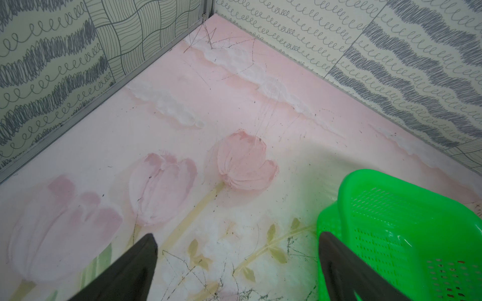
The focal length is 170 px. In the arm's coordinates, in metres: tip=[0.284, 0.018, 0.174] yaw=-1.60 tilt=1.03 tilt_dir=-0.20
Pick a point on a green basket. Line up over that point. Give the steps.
Green basket: at (414, 233)
Where the gripper would land: (207, 249)
Error right in the picture ≈ 0.358 m
Error up in the picture ≈ 0.022 m
Picture right, in the arm's axes = (cos(yaw), sin(yaw)) = (cos(-1.60), sin(-1.60)) = (-0.029, -1.000)
Picture up, in the arm's axes = (-sin(yaw), cos(yaw)) = (1.000, -0.029)
Move = error right × picture right + error up × picture up = 0.358 × (-0.029, -1.000) + 0.022 × (1.000, -0.029) = (0.012, -0.359) m
Target = tip + move = (0.284, 0.018) + (0.012, -0.359) = (0.296, -0.341) m
Distance to move = √(0.012² + (-0.359)²) = 0.359 m
Already lined up (within 0.02 m)? 0.359 ≥ 0.02, so no
